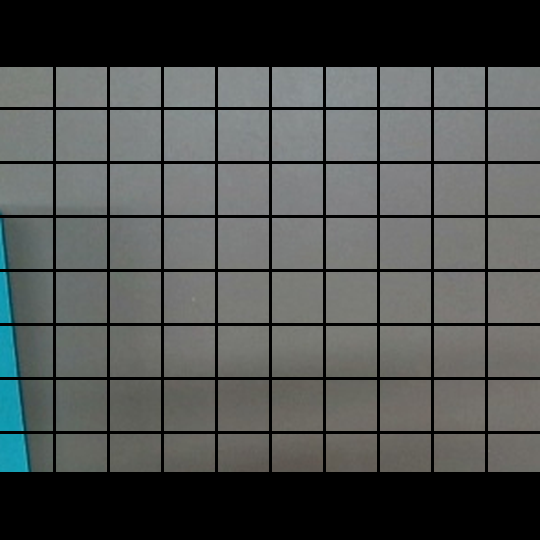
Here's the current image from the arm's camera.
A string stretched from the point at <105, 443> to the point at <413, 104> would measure 364mm.
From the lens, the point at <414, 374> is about 561mm away.
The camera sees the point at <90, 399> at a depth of 581mm.
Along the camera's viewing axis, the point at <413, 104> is 538mm out.
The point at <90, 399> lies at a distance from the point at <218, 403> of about 105mm.
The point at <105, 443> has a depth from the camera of 584mm.
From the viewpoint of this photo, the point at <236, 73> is 545mm away.
